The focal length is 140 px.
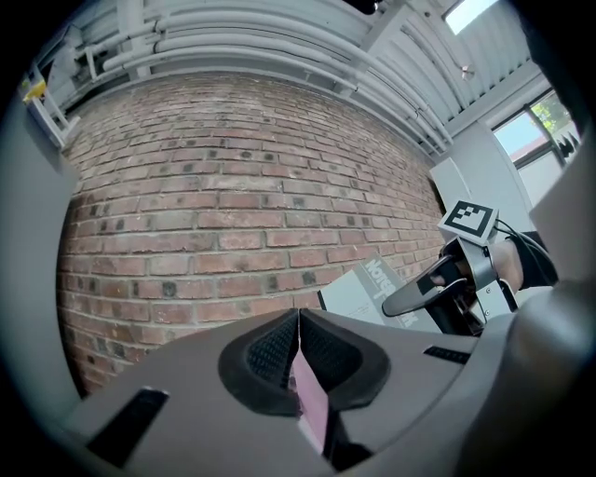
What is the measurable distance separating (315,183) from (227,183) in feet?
0.971

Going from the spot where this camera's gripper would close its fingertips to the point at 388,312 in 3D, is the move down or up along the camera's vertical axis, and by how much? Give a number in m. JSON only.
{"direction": "down", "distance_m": 0.044}

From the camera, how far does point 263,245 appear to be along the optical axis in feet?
1.209

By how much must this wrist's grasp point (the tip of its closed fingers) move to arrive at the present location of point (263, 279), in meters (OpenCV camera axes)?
(-0.098, 0.048, 0.235)

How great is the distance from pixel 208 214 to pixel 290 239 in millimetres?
236

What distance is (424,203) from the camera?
841mm

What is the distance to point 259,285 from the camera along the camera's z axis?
0.338 meters

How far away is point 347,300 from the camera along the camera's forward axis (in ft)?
0.685

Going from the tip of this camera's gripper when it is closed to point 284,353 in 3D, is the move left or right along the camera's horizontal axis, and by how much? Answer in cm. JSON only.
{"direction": "left", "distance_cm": 1.7}

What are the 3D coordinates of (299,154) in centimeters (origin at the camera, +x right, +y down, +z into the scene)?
(0.4, -33.5, 50.3)

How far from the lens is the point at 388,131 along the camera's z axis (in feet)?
3.444

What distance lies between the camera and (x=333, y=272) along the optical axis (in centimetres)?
41.9

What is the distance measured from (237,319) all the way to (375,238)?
21.60 inches

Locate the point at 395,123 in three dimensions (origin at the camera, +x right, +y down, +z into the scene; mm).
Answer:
(1146, -1374, 1183)

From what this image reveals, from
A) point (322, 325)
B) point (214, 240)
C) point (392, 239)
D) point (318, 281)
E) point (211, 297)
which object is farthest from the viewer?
point (392, 239)

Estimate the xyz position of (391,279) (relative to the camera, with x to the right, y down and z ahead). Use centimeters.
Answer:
(14.5, 6.2, 19.1)

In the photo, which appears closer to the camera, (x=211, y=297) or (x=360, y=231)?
(x=211, y=297)

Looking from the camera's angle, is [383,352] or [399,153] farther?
[399,153]

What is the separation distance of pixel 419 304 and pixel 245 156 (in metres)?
0.563

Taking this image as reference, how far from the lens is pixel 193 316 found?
0.865ft

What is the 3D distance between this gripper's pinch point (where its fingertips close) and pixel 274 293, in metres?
0.260

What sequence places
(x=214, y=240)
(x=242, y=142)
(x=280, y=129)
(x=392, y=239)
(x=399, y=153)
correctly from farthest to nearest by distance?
1. (x=399, y=153)
2. (x=392, y=239)
3. (x=280, y=129)
4. (x=242, y=142)
5. (x=214, y=240)

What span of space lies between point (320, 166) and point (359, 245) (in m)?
0.345

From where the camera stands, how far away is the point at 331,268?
0.420 m

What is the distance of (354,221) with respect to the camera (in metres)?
0.505

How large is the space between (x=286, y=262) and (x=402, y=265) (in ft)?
1.772

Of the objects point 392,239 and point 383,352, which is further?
point 392,239
